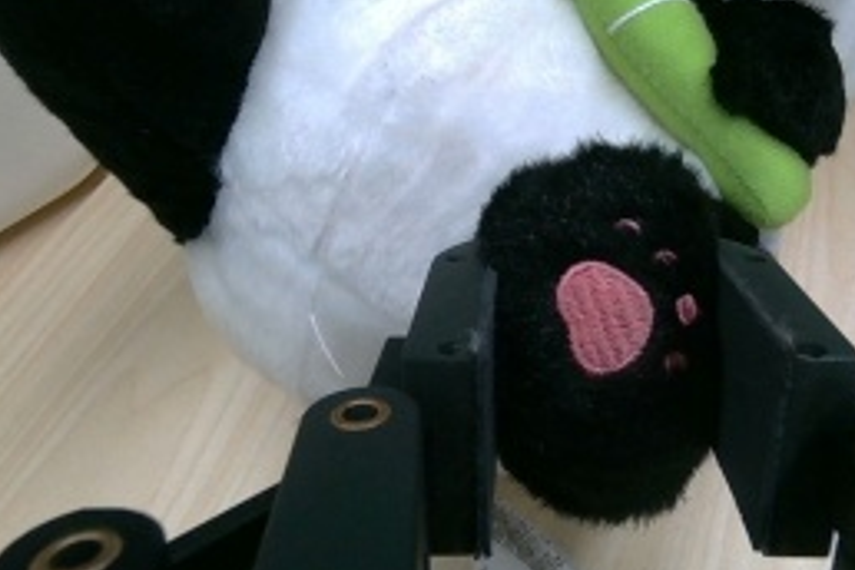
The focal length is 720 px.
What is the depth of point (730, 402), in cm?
8.8
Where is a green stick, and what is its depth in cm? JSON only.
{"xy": [644, 21], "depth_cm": 12.6}
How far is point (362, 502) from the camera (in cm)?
5.8
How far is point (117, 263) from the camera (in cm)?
23.5
